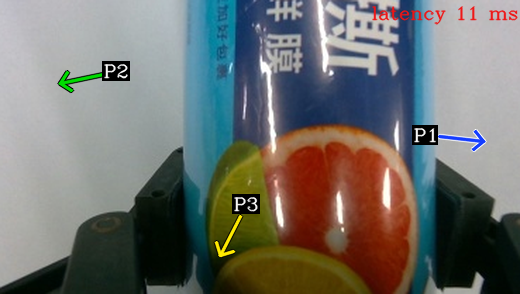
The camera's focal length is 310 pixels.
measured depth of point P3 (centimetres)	5.8
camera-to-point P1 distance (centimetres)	11.2
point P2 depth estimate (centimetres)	10.4
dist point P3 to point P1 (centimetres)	10.9
